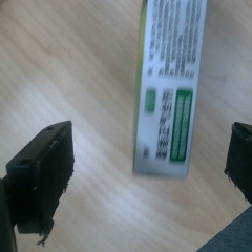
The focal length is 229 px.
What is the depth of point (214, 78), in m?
0.197
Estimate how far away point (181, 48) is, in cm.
10.5
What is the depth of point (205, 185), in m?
0.211
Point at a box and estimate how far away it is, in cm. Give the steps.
Location: (171, 83)
Endpoints: (138, 84), (196, 90)
Span in pixels = √((196 - 138)² + (90 - 84)²) = 58 px
Real span ≈ 2.8 cm
Depth = focal length × real span / span in pixels = 229 × 2.8 / 58 = 11.1 cm
